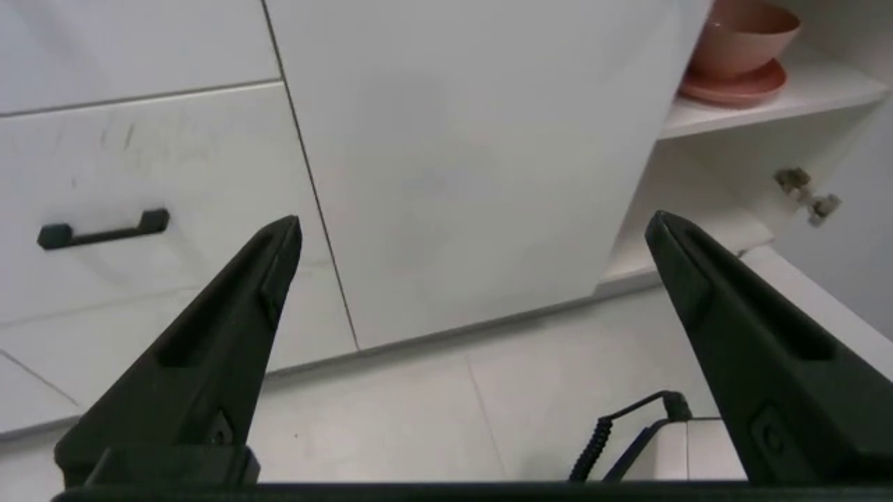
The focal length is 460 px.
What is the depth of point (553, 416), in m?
0.729
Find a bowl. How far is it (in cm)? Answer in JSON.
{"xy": [745, 43], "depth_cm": 56.3}
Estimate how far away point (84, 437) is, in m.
0.066
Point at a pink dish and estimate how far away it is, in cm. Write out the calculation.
Pixel: (743, 91)
Edge pixels: (683, 93), (785, 80)
Span in pixels = √((785 - 683)² + (93 - 80)²) = 103 px
Physical span ≈ 13.4 cm
Distance = focal length × physical span / span in pixels = 460 × 13.4 / 103 = 59.8 cm
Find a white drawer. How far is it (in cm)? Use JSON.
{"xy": [94, 50], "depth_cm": 31.8}
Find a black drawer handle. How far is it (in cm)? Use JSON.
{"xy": [57, 237], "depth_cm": 39.8}
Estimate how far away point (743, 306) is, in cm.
9.5
